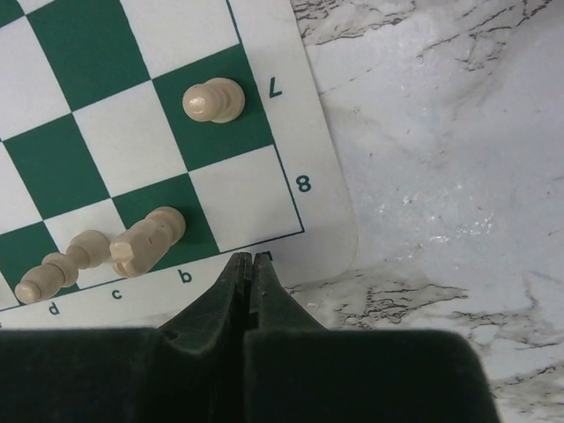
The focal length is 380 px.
Question: Distance of point (424, 227) from the lens?
Answer: 14.9 centimetres

Question: Distance of point (456, 260) from the lens?
Answer: 15.2 centimetres

Question: Distance of point (413, 105) from the lens?
Answer: 13.6 centimetres

Question: Distance of point (248, 208) from the lens?
Answer: 15.4 centimetres

Question: Distance of point (58, 190) from the lens?
Answer: 16.1 centimetres

Question: Distance of point (415, 256) from the lens?
Answer: 15.4 centimetres

Question: Camera distance of point (203, 324)?
Answer: 8.0 centimetres

Question: How far would I have to move to get from point (424, 227) to point (415, 256) in a straight line?
Answer: 1.2 centimetres

